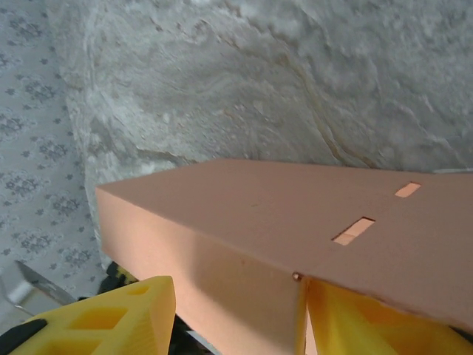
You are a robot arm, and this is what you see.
Relative to the gripper's current aim, how far over and up or down is the paper box at 239,229? Use centimeters.
left by 0.0 cm, then up by 1.5 cm
Camera-to-paper box at 239,229 range? Use centimeters.
about 9.6 cm
